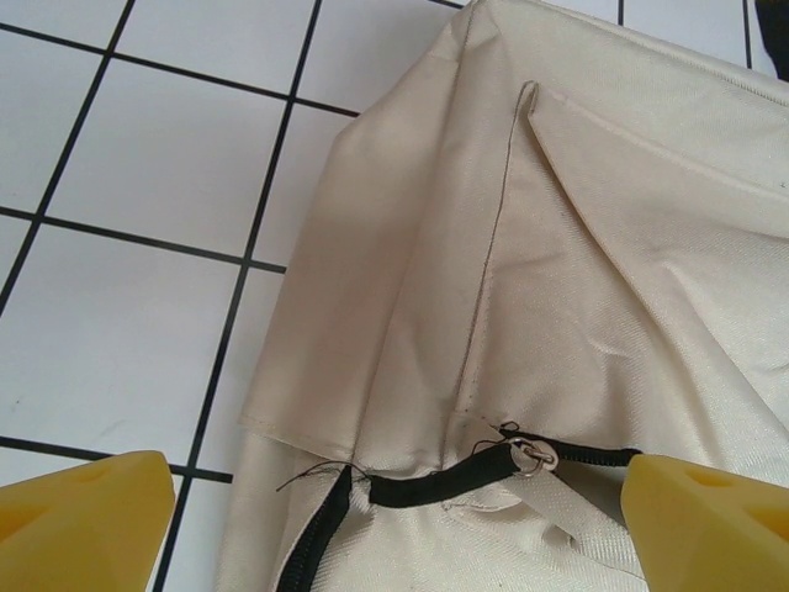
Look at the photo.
Measured from the fingertips, the dark zipper at column 419, row 485 is 6.7 cm away.
